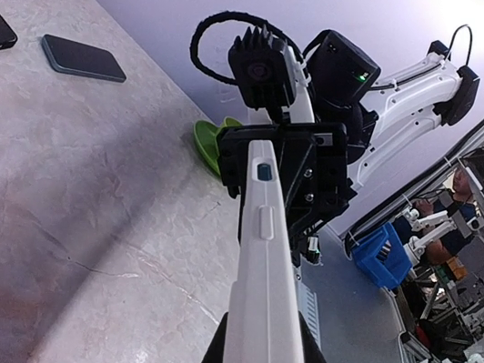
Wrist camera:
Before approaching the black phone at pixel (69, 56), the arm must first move 9.9 in to the left and 2.2 in up.
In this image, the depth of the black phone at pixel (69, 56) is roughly 14.4 in.
